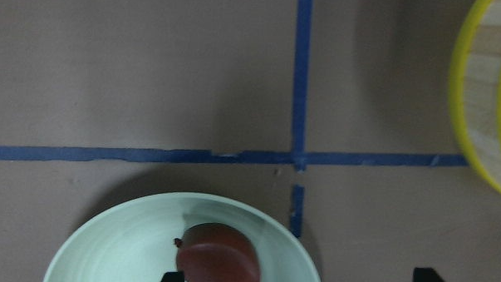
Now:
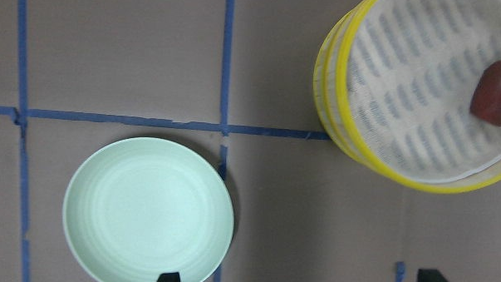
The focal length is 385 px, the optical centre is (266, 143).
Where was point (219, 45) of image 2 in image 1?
[294, 12]
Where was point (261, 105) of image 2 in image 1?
[364, 118]
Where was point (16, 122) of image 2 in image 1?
out of view
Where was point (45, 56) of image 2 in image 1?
out of view
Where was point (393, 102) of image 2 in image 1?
out of view
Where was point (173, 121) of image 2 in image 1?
[212, 154]
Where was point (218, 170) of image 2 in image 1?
[290, 226]
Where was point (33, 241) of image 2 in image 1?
out of view
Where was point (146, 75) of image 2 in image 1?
[160, 74]
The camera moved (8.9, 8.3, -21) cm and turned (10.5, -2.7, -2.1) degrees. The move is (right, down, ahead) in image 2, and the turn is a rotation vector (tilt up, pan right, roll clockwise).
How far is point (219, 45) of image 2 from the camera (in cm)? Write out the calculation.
Match in image 1: (294, 12)
Lens distortion: small
Corrected for the turn = (294, 12) rotated by (-10.5, 2.7, 2.1) degrees = (314, 88)
Parallax in x = 314 - 219 = 95 px
Pixels from centre = 314 - 266 = 48 px
Depth = (focal length · move right - pixels from centre · move ahead) / parallax = (385 · 8.9 - 48 · (-21)) / 95 = (3426.5 - (-1008)) / 95 = 4434.5 / 95 = 46.7 cm
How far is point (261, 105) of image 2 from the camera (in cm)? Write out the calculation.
Match in image 1: (364, 118)
Lens distortion: small
Corrected for the turn = (364, 118) rotated by (-10.5, 2.7, 2.1) degrees = (384, 193)
Parallax in x = 384 - 261 = 123 px
Pixels from centre = 384 - 266 = 118 px
Depth = (focal length · move right - pixels from centre · move ahead) / parallax = (385 · 8.9 - 118 · (-21)) / 123 = (3426.5 - (-2478)) / 123 = 5904.5 / 123 = 48.0 cm
